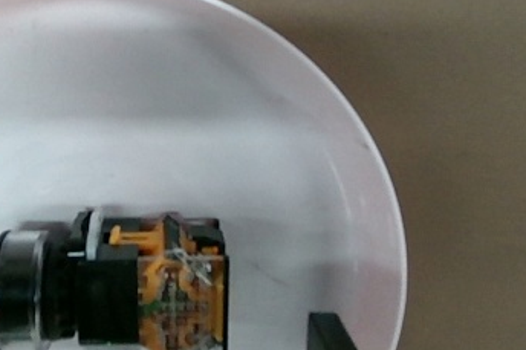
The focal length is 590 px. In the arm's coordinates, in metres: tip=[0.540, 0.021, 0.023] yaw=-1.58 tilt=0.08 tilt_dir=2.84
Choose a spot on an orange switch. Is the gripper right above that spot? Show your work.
Orange switch: pixel (113, 291)
Where the gripper would land: (139, 326)
Offset right in the image: about -0.007 m
Offset up in the image: about 0.012 m
Image right, in the arm's axes = (cos(yaw), sin(yaw)) = (cos(-1.58), sin(-1.58)) = (-0.009, -1.000)
Image up, in the arm's axes = (-sin(yaw), cos(yaw)) = (1.000, -0.009)
Move = offset right * image right + offset up * image up = -0.007 * (-0.009, -1.000) + 0.012 * (1.000, -0.009) = (0.012, 0.007) m
New position = tip + move = (0.540, 0.021) + (0.012, 0.007) = (0.552, 0.028) m
Distance to move = sqrt(0.012^2 + 0.007^2) = 0.014 m
Lined up (within 0.02 m)? 0.014 < 0.02, so yes
